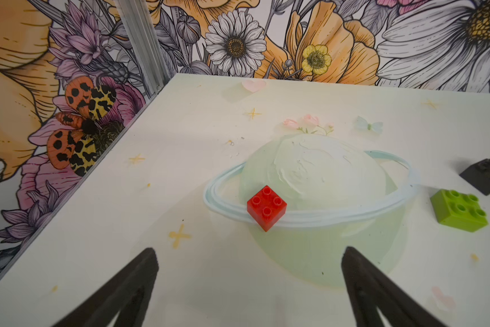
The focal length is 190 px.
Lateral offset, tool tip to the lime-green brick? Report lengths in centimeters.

21.0 cm right.

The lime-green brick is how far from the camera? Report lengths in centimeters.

Around 19.5 cm.

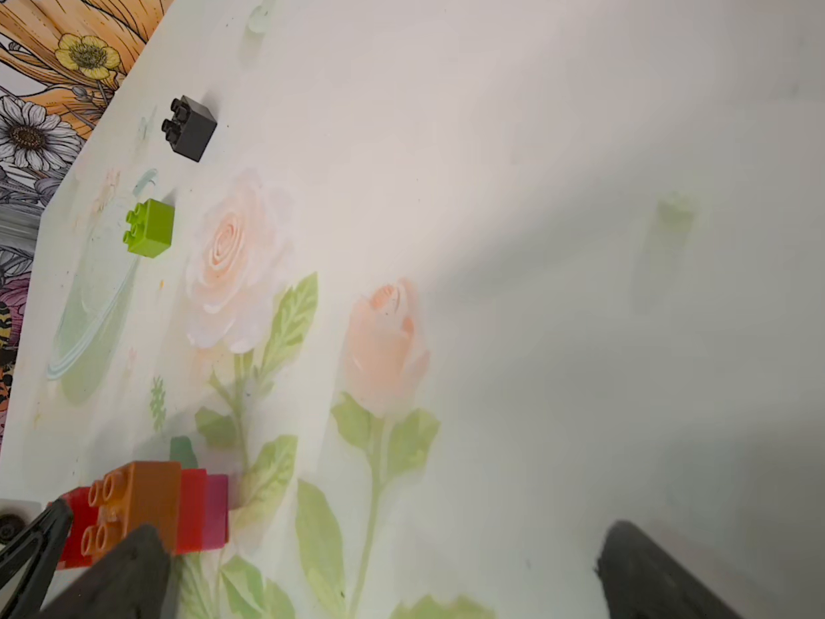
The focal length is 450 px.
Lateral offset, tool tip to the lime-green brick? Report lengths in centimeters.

17.5 cm left.

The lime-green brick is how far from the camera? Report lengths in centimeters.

Around 33.5 cm.

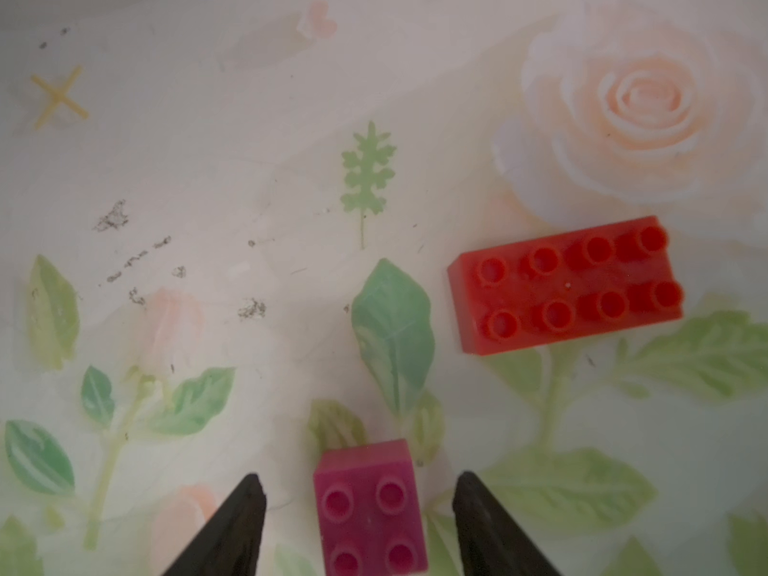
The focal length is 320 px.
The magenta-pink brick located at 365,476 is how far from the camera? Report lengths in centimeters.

Around 9.6 cm.

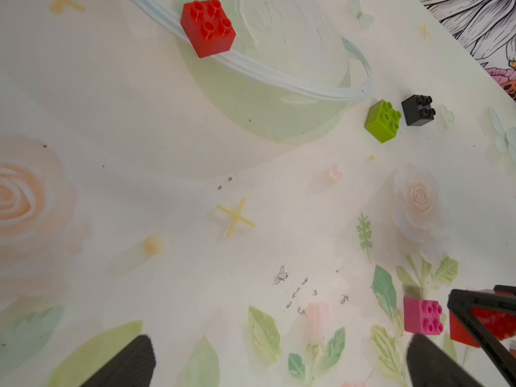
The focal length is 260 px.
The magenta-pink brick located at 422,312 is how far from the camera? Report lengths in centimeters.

Around 27.3 cm.

